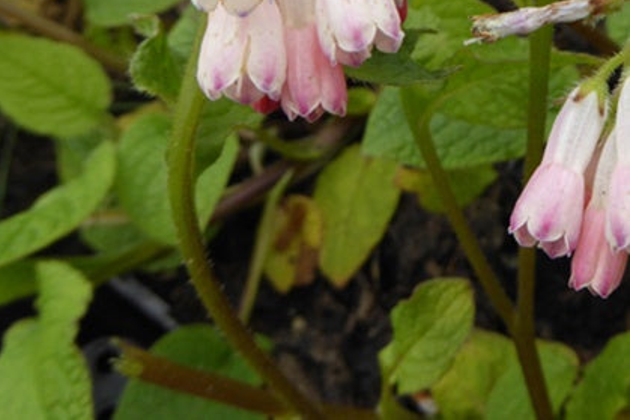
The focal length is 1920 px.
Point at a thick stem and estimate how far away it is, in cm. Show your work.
Location: (454, 208)
Endpoints: (400, 91), (511, 328)
Size in the image = √((511 − 400)² + (328 − 91)²) = 262 px
Real size ≈ 2.6 cm
Depth = focal length × real size ÷ size in the image = 1920 × 2.6 ÷ 262 = 19.1 cm
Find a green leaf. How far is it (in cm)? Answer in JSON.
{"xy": [33, 219], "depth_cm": 21.8}
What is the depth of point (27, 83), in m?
0.251
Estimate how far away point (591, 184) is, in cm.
15.0
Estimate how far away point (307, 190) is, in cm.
25.6
